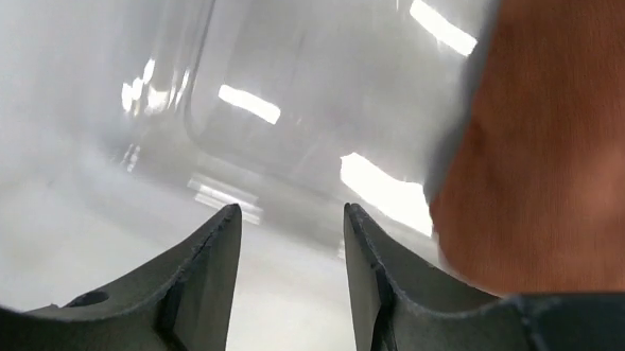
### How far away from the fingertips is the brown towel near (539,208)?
roughly 9.3 cm

